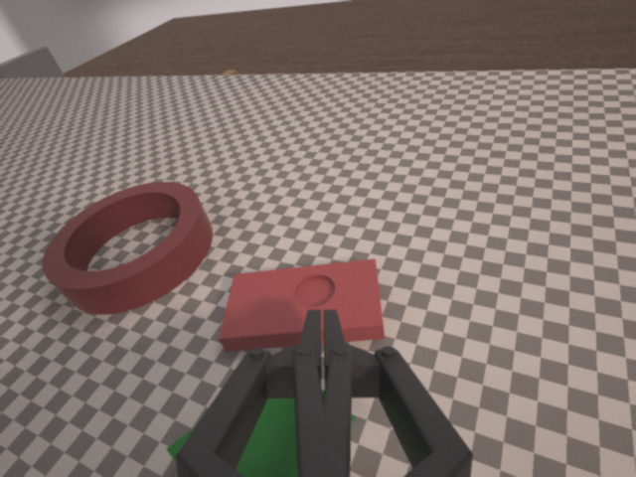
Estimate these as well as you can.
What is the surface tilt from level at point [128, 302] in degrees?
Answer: 90
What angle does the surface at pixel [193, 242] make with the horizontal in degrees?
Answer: 90
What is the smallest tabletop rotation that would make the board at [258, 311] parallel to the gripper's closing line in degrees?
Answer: 1
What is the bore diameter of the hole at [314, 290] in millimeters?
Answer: 21
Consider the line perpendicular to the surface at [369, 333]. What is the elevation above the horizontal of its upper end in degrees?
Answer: 0
